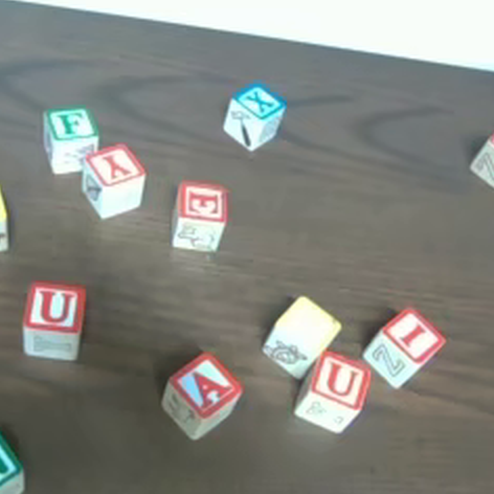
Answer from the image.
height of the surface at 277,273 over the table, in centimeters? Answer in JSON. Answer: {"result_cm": 0.0}
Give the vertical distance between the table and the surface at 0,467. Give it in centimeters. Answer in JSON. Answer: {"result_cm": 3.0}
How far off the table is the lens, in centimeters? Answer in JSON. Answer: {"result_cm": 35.1}
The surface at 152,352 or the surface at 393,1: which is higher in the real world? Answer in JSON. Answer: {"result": "surface at 393,1"}
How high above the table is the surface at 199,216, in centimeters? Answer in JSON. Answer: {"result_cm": 3.0}
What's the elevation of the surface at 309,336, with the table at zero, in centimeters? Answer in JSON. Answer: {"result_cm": 3.2}
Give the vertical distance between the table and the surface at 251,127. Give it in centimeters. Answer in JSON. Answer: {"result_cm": 2.0}
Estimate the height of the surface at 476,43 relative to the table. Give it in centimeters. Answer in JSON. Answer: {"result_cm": 2.5}
